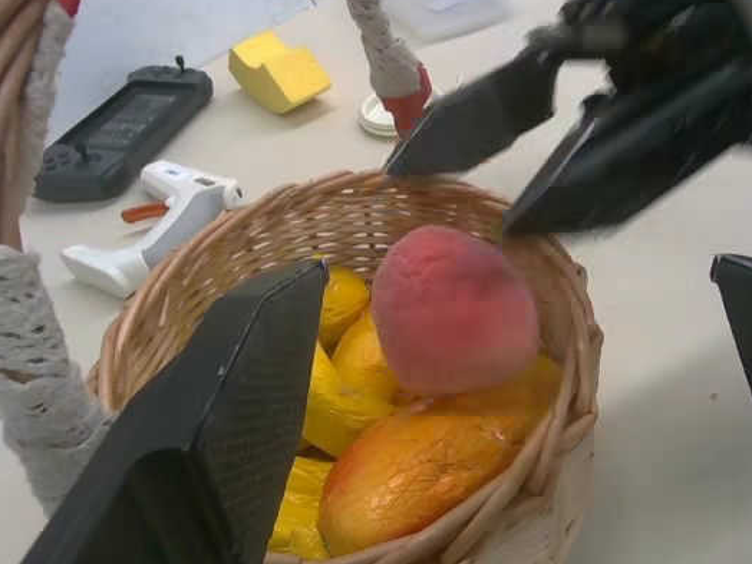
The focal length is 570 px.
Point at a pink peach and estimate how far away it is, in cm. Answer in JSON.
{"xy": [454, 310], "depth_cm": 19.1}
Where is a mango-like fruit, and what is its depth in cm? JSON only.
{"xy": [422, 464], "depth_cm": 18.0}
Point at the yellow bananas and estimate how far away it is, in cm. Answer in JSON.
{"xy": [330, 383], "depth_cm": 25.8}
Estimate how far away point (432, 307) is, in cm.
19.2
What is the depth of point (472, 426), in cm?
19.0
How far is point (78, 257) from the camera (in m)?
0.404
